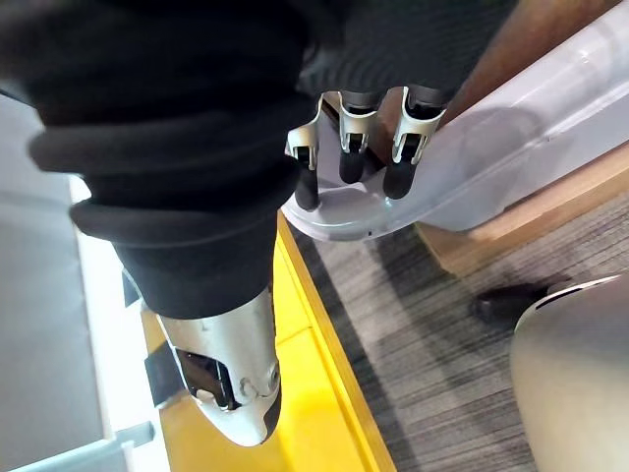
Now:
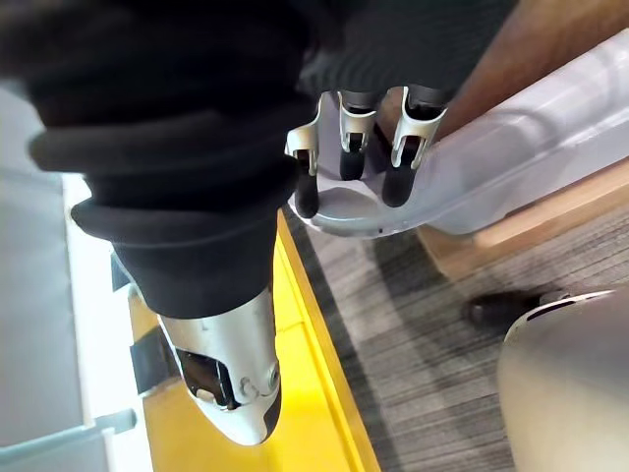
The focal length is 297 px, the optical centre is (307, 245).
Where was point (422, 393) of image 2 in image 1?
[435, 392]
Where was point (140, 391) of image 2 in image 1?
[156, 403]
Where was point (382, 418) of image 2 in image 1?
[397, 419]
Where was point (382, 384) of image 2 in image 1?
[395, 385]
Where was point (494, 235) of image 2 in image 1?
[495, 229]
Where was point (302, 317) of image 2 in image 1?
[309, 321]
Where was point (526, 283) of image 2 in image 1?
[533, 275]
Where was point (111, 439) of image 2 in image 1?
[131, 452]
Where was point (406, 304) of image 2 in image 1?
[414, 303]
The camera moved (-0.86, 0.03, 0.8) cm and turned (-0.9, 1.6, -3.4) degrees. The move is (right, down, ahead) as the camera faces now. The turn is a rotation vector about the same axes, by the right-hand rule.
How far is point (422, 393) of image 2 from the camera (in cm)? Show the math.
Same point in image 1: (435, 392)
Lens distortion: small
Corrected for the turn = (435, 392) rotated by (0.9, -1.6, 3.4) degrees = (416, 392)
Disparity in x = 416 - 422 = -6 px, too small to triangulate
Estimated depth ≈ 58.0 cm
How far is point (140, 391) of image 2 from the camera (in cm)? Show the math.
Same point in image 1: (156, 403)
Lens distortion: small
Corrected for the turn = (156, 403) rotated by (0.9, -1.6, 3.4) degrees = (138, 390)
Disparity in x = 138 - 140 = -2 px, too small to triangulate
Estimated depth ≈ 59.4 cm
